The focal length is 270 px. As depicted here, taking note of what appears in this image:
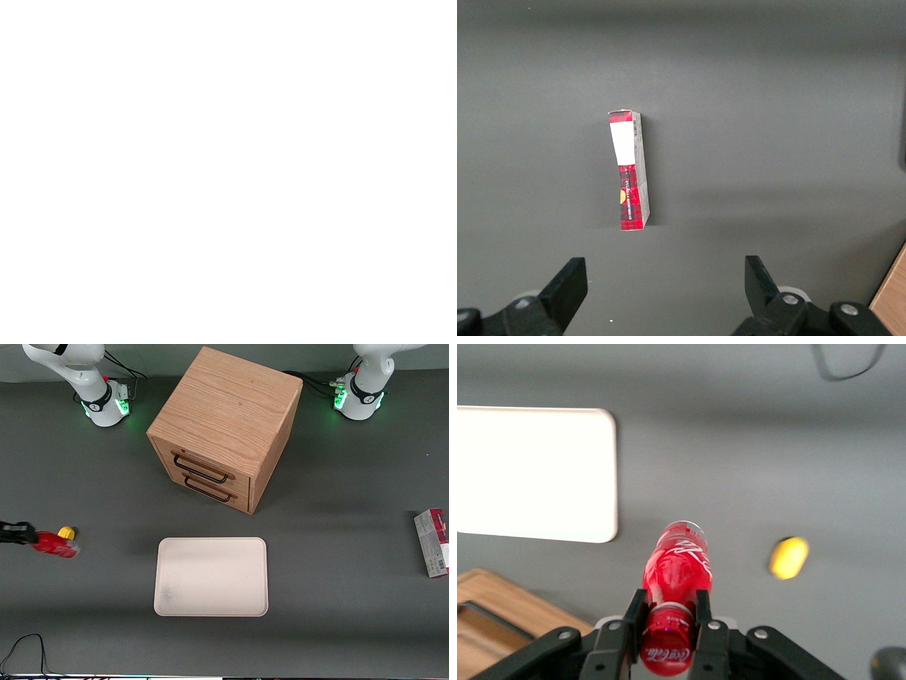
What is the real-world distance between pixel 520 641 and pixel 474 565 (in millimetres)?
236

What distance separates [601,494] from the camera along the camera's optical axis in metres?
0.536

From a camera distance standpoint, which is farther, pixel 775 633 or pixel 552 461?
pixel 552 461

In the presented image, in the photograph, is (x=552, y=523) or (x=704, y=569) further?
(x=552, y=523)

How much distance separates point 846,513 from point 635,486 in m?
0.402

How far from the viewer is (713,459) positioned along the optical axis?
19.80 inches

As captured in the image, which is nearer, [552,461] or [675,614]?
[675,614]

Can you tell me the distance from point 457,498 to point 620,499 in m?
0.354

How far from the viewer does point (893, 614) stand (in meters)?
0.536

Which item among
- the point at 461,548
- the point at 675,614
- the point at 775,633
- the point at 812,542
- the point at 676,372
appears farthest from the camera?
the point at 461,548

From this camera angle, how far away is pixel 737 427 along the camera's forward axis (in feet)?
1.599

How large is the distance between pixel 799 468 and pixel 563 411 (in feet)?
1.484

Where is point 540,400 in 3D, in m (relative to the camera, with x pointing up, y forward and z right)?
(0.214, 0.509, -0.274)

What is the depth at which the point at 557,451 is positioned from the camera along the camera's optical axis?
0.524 meters

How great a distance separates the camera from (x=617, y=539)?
1.826 feet

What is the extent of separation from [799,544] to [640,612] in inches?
16.82

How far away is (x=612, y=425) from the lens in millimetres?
504

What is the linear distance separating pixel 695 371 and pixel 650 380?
8.3cm

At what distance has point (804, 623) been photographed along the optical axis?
0.559m

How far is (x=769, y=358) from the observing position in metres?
0.458

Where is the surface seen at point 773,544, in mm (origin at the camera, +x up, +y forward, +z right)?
(-63, 529, 174)

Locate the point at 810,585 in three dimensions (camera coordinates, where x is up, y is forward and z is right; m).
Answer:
(-0.148, 0.540, 0.254)

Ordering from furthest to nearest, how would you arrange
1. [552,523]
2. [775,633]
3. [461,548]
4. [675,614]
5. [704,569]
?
1. [461,548]
2. [552,523]
3. [704,569]
4. [675,614]
5. [775,633]
